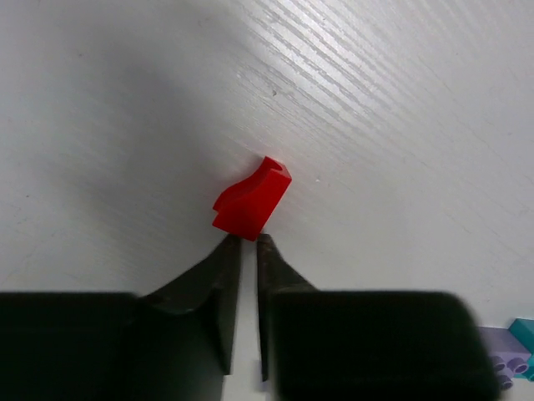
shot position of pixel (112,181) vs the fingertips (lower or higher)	higher
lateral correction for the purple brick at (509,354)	right
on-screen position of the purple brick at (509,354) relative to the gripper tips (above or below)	below
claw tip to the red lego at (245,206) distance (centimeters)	2.3
